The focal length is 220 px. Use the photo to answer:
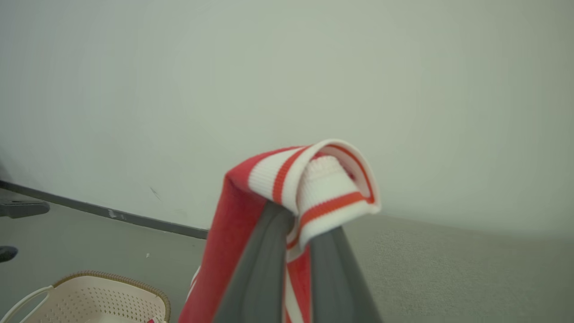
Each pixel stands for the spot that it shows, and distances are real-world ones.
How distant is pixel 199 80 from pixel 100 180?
1.480 feet

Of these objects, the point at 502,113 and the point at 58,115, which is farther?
the point at 58,115

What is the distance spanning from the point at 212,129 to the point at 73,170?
489 mm

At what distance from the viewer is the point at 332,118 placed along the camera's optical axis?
0.494 metres

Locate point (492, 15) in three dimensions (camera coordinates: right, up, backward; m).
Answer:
(0.384, 0.306, -0.386)

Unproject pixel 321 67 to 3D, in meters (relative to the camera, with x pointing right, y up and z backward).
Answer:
(0.073, 0.233, -0.460)

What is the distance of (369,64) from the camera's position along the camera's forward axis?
444mm

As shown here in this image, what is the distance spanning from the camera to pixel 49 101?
590 mm

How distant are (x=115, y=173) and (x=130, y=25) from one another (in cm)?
39.2

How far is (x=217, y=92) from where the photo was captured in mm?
509

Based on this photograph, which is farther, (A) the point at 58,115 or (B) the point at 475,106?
(A) the point at 58,115

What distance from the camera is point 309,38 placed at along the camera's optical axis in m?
0.447

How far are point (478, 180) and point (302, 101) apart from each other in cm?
43.7

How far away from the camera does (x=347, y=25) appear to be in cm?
42.9

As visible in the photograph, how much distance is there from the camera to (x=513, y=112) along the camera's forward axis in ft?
1.409

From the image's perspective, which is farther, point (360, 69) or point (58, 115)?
point (58, 115)

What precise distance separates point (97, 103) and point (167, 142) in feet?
0.694

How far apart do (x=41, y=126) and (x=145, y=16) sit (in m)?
0.491

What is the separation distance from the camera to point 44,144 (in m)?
0.643

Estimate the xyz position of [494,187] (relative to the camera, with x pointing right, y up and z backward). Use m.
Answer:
(0.475, -0.021, -0.490)

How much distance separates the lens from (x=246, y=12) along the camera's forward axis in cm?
44.6
